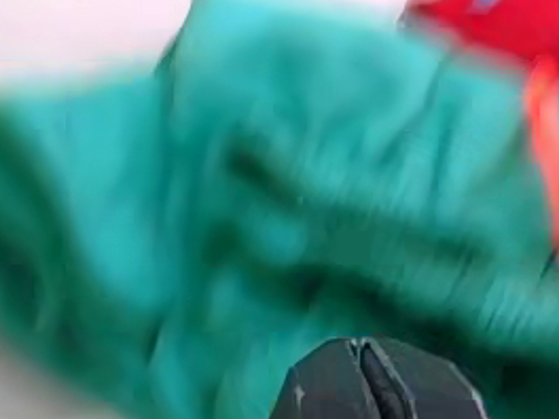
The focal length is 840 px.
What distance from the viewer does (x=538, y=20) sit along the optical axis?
0.430 meters

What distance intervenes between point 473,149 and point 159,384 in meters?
0.096

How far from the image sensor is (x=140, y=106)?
0.190 metres

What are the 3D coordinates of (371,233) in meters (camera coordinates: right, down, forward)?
(0.019, 0.005, 0.174)

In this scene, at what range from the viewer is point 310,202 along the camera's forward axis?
0.569ft

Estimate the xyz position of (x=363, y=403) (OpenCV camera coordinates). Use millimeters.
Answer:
(7, 17, 72)

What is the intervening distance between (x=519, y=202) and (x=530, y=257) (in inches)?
0.86

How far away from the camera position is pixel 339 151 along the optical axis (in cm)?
19.1

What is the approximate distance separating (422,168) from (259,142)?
3.9 centimetres

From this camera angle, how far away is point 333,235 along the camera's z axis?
0.173 meters

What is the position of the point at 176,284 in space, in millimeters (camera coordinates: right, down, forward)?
(-21, 16, 171)

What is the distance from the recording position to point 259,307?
0.169 meters

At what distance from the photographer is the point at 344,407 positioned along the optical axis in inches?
2.80

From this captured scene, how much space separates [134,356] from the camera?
0.559 ft

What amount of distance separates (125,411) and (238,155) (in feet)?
0.196

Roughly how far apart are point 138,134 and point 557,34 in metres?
0.294

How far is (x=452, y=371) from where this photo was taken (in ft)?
0.255
